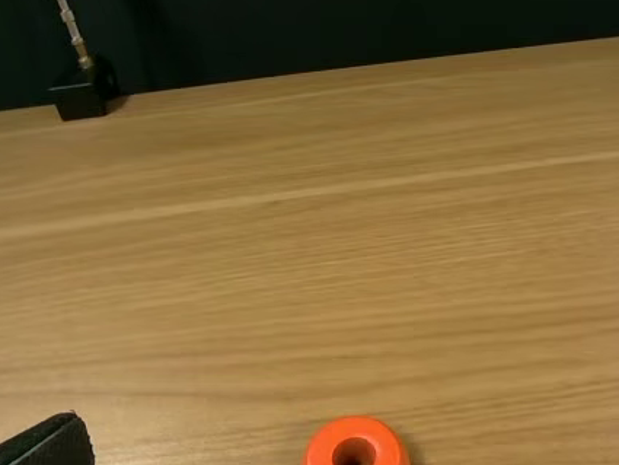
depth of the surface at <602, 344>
About 10.6 in
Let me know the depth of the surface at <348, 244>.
About 14.2 in
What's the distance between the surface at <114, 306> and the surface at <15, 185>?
About 8.2 in
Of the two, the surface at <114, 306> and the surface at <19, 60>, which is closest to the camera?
The surface at <114, 306>
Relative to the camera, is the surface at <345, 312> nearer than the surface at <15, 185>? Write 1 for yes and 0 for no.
1
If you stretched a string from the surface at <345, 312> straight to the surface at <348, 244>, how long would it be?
About 2.4 in
